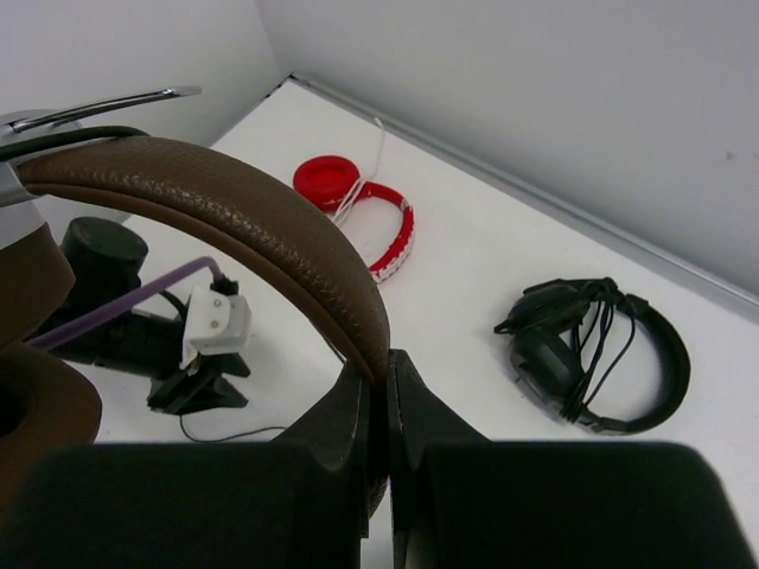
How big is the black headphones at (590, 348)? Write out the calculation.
True size ≈ 18.8 cm
Opposite edges: (523, 294), (672, 413)
Size in the image = √((672 − 523)² + (413 − 294)²) = 191 px
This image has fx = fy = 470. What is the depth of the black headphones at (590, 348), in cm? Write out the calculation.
Depth = focal length × true size ÷ size in the image = 470 × 18.8 ÷ 191 = 46.3 cm
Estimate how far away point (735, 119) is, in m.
0.446
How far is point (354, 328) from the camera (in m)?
0.108
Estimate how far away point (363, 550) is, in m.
0.064
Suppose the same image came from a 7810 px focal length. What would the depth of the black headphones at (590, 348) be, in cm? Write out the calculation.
Depth = focal length × true size ÷ size in the image = 7810 × 18.8 ÷ 191 = 768.7 cm
